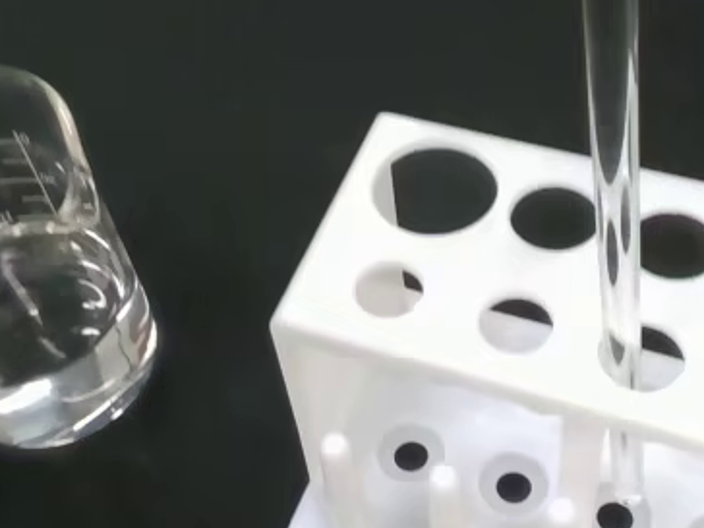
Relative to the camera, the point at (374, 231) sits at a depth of 28.8 cm.
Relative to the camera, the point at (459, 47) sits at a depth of 45.2 cm.
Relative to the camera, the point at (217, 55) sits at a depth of 46.3 cm.
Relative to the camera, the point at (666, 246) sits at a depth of 38.1 cm.
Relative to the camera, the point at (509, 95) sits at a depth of 43.4 cm.
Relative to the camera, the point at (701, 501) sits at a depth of 32.8 cm.
